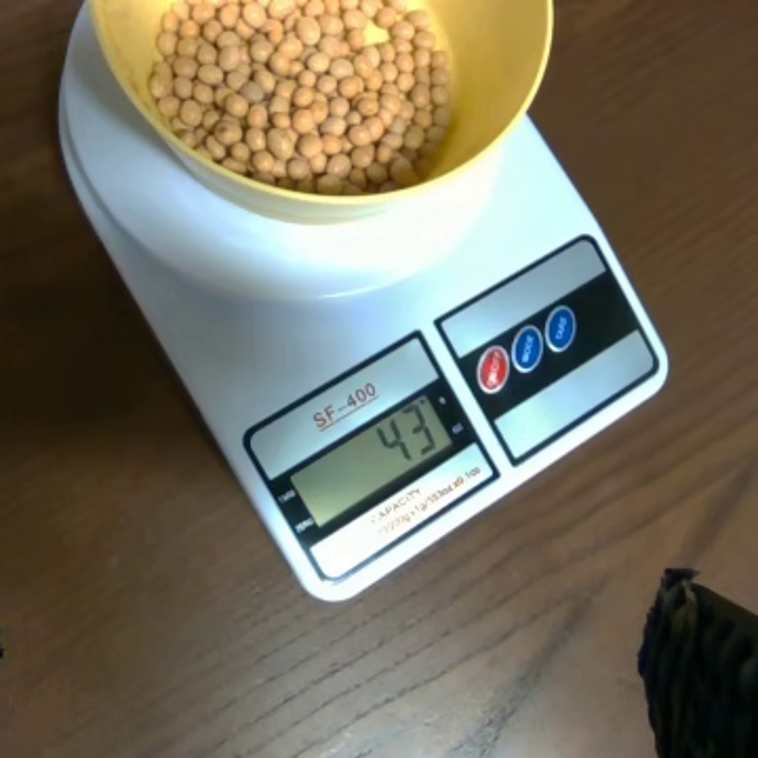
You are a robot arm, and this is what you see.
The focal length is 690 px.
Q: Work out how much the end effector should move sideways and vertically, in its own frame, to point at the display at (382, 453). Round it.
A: It's 2 cm to the right and 5 cm down.
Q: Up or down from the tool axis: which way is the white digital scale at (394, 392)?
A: Go down.
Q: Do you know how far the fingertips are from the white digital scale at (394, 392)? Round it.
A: Around 13 cm, I'd say.
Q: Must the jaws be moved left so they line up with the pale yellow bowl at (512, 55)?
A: Nope
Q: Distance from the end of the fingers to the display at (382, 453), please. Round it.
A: Close to 13 cm.
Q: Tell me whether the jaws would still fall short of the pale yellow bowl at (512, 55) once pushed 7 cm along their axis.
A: Yep
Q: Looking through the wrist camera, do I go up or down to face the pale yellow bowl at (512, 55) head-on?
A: Up.
